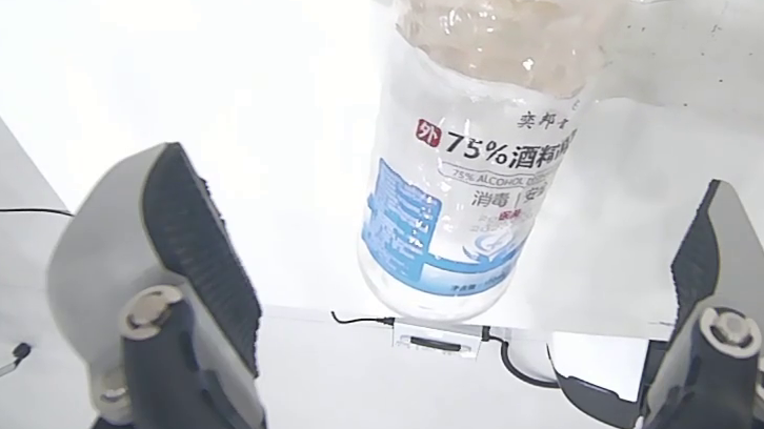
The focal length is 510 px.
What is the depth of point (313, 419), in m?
1.931
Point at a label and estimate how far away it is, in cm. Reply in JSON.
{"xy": [467, 158], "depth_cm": 14.1}
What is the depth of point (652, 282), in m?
0.264
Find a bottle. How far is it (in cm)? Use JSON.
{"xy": [509, 4], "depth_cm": 12.5}
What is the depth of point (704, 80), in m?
0.184
